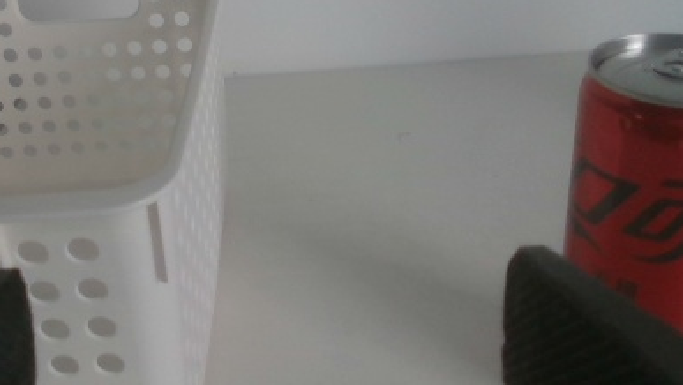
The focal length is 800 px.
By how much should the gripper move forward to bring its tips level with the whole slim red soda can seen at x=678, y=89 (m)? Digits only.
0.119
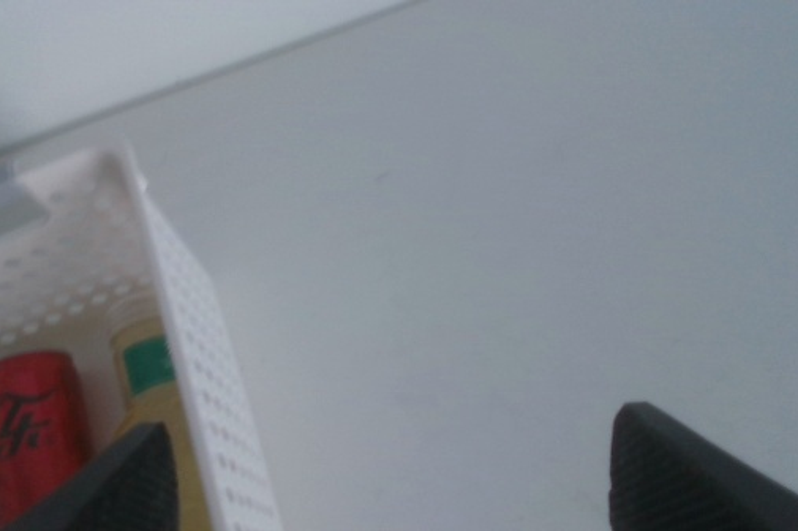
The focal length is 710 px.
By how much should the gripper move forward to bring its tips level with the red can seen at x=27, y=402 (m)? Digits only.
0.218
